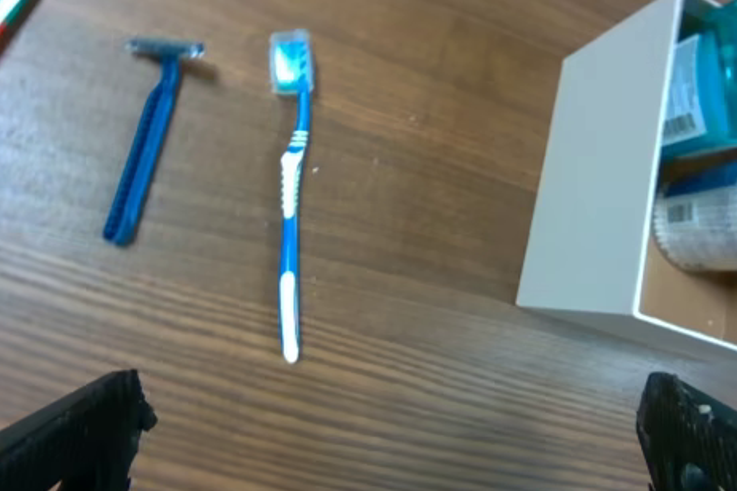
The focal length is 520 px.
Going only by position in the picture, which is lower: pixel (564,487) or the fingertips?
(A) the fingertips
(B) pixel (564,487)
(B) pixel (564,487)
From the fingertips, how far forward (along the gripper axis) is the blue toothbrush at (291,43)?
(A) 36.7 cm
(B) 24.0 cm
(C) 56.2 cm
(B) 24.0 cm
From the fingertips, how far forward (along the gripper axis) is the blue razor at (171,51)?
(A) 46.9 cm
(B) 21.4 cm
(B) 21.4 cm
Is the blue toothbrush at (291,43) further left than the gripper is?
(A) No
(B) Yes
(B) Yes
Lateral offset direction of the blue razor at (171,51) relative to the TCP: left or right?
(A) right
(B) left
(B) left
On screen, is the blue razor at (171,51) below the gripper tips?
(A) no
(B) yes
(A) no
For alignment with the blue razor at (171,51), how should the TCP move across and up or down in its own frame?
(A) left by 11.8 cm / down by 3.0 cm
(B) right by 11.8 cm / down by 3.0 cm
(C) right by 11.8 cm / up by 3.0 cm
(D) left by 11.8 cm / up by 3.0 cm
(D) left by 11.8 cm / up by 3.0 cm
